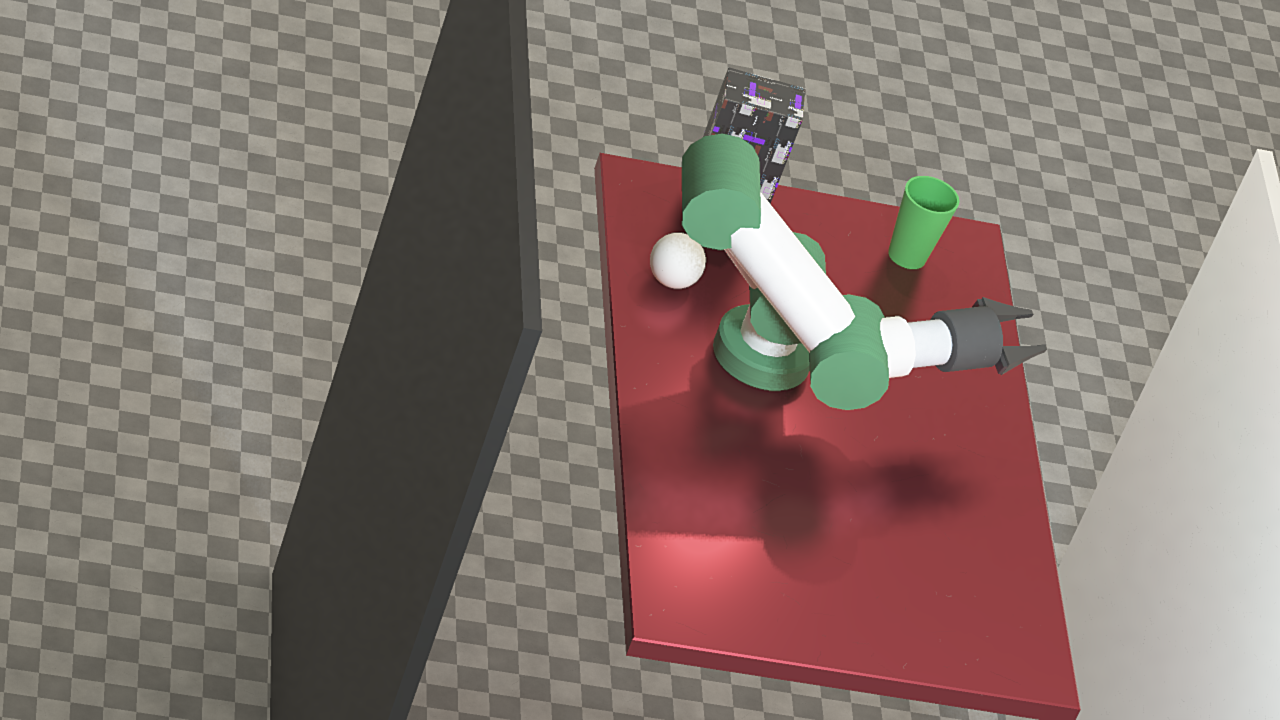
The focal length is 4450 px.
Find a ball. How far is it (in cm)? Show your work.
Position in the image: (677, 260)
Opposite edges: (655, 244), (698, 277)
Apparent size = sqrt((698 - 655)**2 + (277 - 244)**2) = 54 px
Actual size ~ 6.5 cm
Distance from the camera = focal length * actual size / apparent size = 4450 * 6.5 / 54 = 535.6 cm
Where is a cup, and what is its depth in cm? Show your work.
Position in the image: (921, 220)
Opposite edges: (912, 268), (936, 178)
Apparent size = sqrt((936 - 912)**2 + (268 - 178)**2) = 93 px
Actual size ~ 11.5 cm
Distance from the camera = focal length * actual size / apparent size = 4450 * 11.5 / 93 = 550.3 cm
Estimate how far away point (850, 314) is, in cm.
514.0
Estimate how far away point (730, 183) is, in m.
5.074
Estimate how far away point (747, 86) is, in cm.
538.7
